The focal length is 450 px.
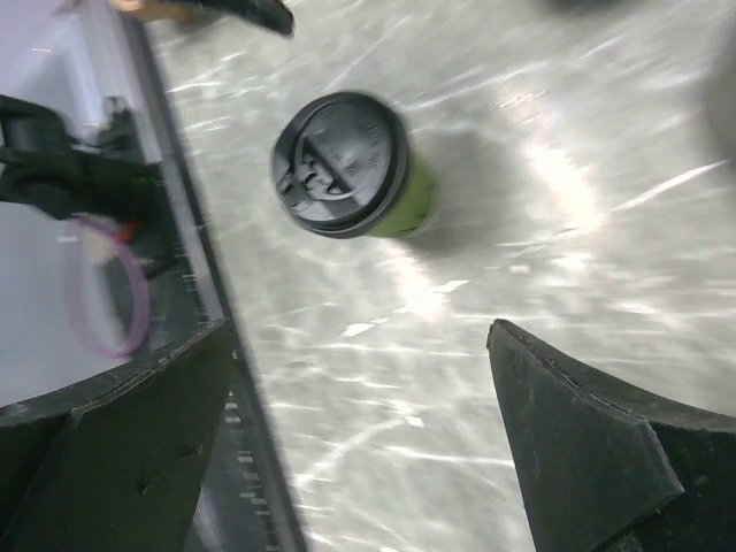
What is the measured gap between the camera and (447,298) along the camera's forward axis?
13.84 inches

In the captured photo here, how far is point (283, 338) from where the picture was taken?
41.4cm

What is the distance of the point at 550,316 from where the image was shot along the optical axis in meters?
0.319

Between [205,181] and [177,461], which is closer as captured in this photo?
[177,461]

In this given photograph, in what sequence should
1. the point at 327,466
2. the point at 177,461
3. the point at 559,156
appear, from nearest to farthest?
1. the point at 177,461
2. the point at 559,156
3. the point at 327,466

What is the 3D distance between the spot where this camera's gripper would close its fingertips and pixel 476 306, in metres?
0.209

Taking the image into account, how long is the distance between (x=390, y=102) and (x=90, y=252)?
403 millimetres

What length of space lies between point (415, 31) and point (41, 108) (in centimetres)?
33.6

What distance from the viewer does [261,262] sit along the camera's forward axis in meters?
0.431

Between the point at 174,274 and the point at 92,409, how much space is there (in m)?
0.430

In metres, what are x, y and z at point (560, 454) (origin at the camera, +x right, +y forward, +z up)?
(0.037, 0.091, -0.037)

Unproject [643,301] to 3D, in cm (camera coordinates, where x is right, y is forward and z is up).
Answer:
(17.6, 29.6, -1.9)

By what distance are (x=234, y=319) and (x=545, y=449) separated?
383mm

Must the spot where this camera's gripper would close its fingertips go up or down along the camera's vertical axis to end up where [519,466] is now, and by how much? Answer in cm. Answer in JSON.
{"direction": "down", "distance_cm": 3.2}

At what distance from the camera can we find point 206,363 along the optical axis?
124mm

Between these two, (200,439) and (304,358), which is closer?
(200,439)

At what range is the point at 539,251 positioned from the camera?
1.068ft

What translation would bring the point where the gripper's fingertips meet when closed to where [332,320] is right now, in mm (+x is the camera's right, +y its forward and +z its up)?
(-33, 244, -22)

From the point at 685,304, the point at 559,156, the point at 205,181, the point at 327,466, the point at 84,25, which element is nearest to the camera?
the point at 685,304

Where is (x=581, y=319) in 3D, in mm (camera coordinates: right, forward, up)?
(141, 311, -32)

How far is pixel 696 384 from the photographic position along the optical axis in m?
0.280

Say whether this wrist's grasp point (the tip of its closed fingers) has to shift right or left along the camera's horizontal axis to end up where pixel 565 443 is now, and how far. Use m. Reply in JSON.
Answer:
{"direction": "right", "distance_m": 0.043}

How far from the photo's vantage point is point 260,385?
1.383ft

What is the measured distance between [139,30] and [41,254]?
0.308m

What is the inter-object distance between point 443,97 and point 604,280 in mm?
188

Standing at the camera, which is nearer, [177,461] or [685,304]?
[177,461]

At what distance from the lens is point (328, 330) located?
39.5cm
